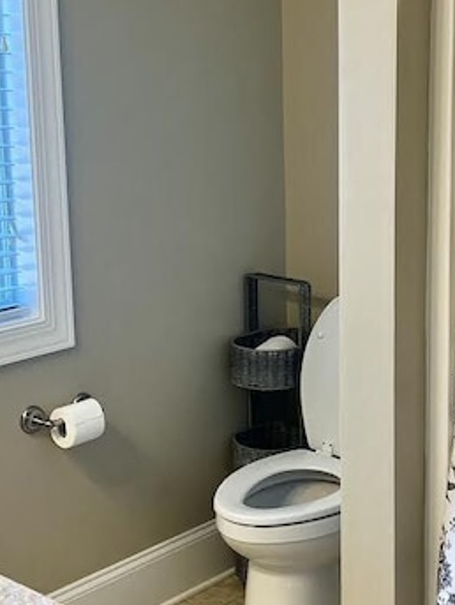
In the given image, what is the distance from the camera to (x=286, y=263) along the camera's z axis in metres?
3.47

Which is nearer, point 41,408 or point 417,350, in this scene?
point 417,350

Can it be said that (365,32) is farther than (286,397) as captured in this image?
No

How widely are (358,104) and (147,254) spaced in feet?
3.70

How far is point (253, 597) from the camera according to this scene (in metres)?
2.95

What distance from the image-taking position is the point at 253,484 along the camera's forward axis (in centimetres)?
298

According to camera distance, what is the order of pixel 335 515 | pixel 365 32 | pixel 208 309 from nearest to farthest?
pixel 365 32 → pixel 335 515 → pixel 208 309

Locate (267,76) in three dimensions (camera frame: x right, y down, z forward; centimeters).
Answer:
(11, -65, 332)

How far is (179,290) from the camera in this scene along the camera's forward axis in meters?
3.20

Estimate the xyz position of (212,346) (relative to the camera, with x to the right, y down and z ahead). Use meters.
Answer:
(-0.04, 0.12, 3.32)

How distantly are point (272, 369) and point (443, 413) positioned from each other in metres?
1.10

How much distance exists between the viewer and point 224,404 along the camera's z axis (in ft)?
11.1

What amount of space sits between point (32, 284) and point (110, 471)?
0.57 meters

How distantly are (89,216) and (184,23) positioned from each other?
0.59 metres

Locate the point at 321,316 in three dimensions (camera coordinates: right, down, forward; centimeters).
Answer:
(25, 4, 312)

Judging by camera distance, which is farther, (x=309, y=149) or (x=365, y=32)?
(x=309, y=149)

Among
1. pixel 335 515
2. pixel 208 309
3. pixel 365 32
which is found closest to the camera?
pixel 365 32

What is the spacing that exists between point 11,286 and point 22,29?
0.61 metres

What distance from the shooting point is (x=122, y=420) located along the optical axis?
312 centimetres

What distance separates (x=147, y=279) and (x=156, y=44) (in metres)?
0.62

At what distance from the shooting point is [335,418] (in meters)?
3.09

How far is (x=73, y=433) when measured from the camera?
2.88m

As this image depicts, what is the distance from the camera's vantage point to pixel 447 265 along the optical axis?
2.11 m
